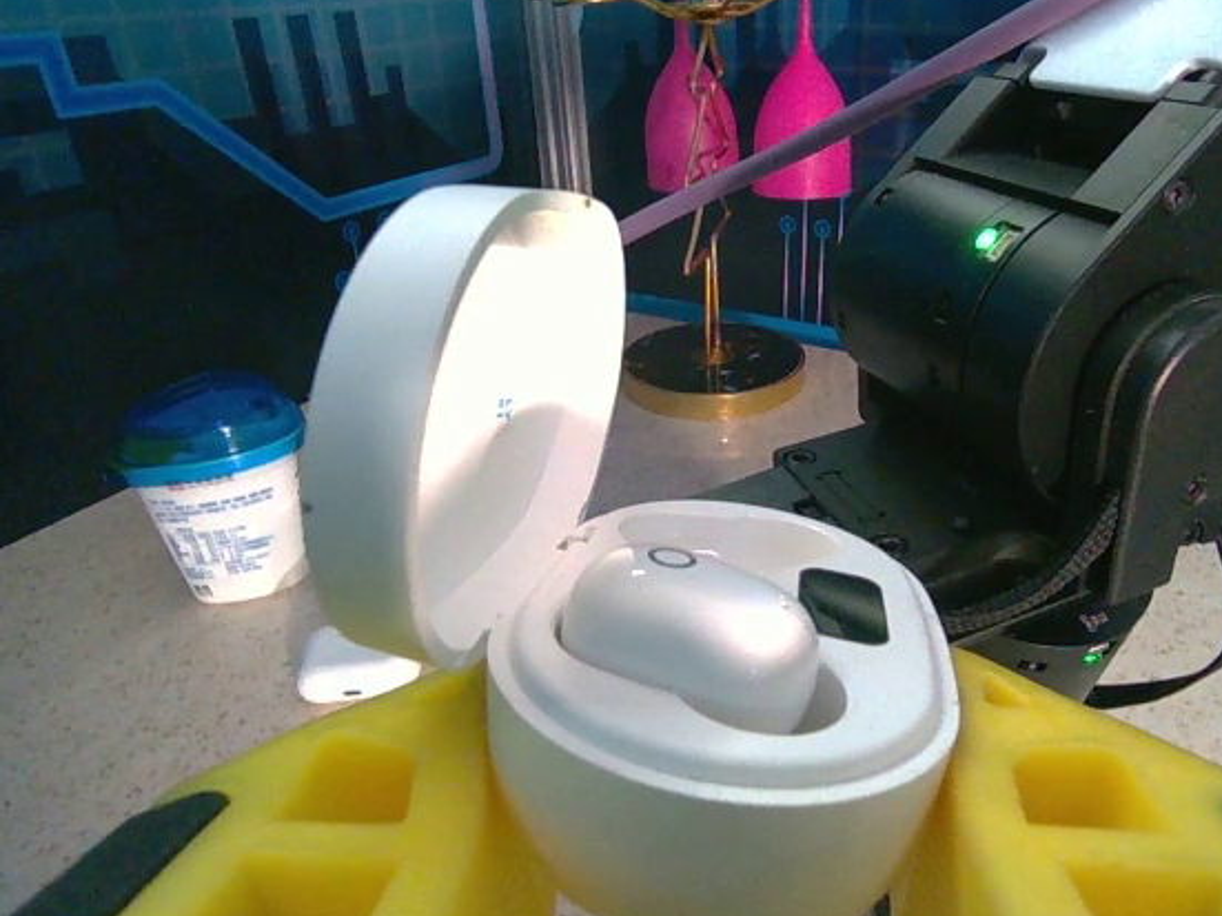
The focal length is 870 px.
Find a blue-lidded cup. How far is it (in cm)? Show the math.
Pixel: (209, 446)
Endpoints: (211, 373), (211, 602)
Size in the image = 602 - 373 = 229 px
True size ≈ 12.9 cm
Depth = focal length · true size / size in the image = 870 · 12.9 / 229 = 49.0 cm
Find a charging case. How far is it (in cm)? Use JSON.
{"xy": [471, 358], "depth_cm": 7.9}
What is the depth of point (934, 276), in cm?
16.5
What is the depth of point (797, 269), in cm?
84.8
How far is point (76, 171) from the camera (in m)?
0.545
